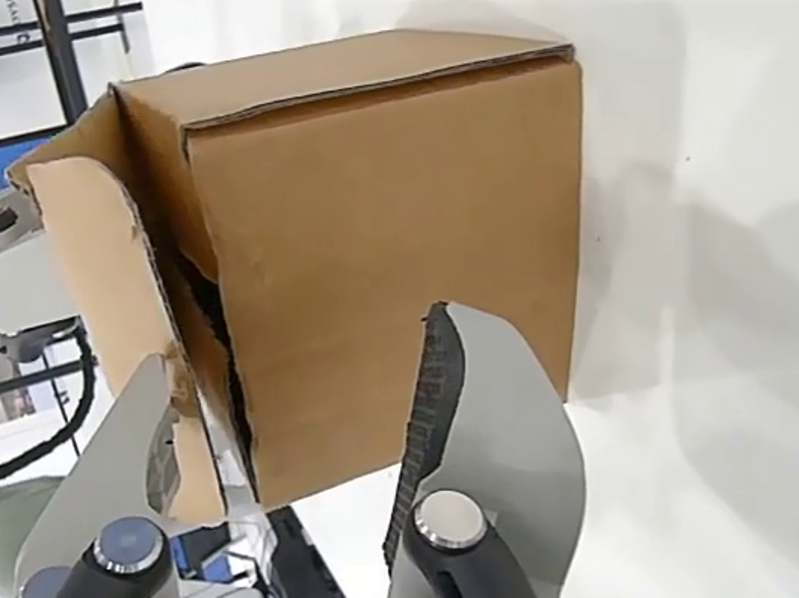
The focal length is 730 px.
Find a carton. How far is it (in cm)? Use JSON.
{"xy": [268, 221], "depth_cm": 12.6}
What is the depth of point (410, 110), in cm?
12.8
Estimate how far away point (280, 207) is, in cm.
12.5
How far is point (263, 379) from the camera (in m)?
0.14
